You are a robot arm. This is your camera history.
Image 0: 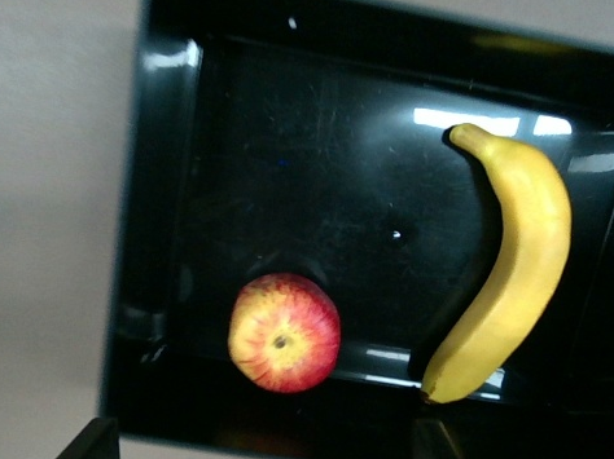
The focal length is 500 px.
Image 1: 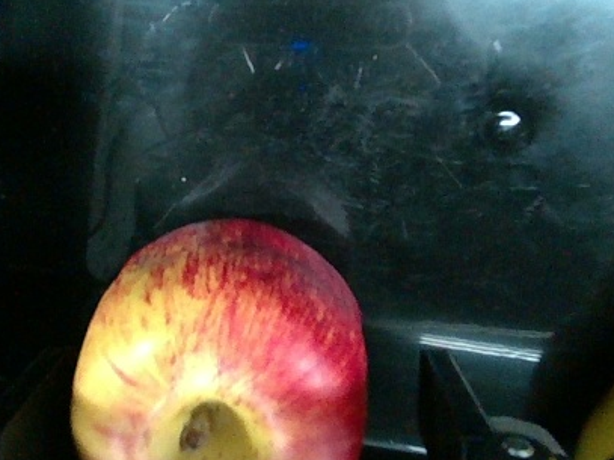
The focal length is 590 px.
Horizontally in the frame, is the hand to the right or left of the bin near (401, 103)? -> left
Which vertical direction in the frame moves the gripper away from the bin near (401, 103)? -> down
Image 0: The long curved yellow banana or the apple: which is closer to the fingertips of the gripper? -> the apple
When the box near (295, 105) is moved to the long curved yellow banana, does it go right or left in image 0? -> right
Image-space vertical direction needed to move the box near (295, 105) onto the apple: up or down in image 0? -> down
